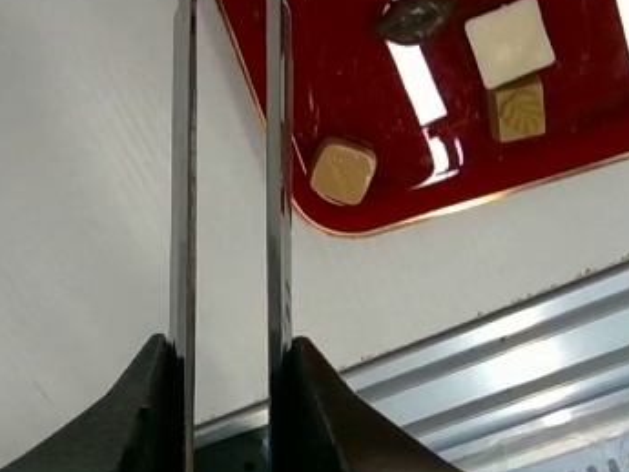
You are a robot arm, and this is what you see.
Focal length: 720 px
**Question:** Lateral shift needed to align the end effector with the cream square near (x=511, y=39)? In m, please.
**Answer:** right by 0.104 m

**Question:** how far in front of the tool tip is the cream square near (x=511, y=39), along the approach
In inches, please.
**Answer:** 6.1 in

